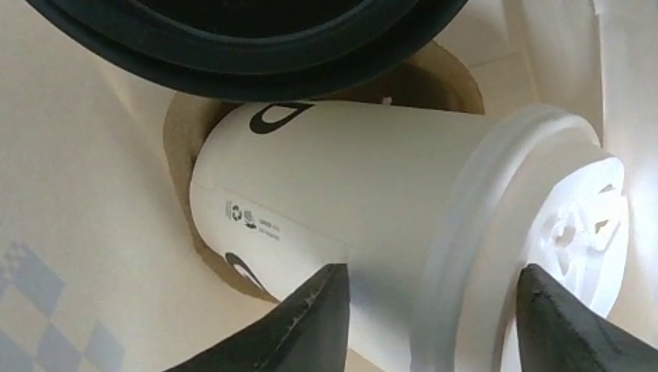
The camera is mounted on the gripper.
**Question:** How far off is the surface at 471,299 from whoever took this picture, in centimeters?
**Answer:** 14.2 cm

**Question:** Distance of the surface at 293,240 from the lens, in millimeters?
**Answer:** 189 mm

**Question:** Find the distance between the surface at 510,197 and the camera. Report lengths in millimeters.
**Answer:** 149 mm

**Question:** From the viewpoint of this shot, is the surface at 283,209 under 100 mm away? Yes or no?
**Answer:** No

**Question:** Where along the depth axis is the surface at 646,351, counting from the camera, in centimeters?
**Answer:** 8.5 cm

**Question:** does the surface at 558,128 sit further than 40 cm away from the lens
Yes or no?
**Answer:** No

